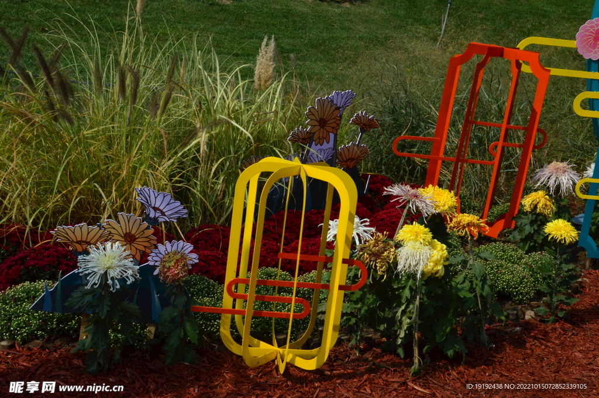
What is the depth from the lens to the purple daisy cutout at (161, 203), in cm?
243.9
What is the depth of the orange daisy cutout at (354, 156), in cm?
414.1
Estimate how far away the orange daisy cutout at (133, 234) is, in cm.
241.8
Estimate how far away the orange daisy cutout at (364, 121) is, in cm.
435.2
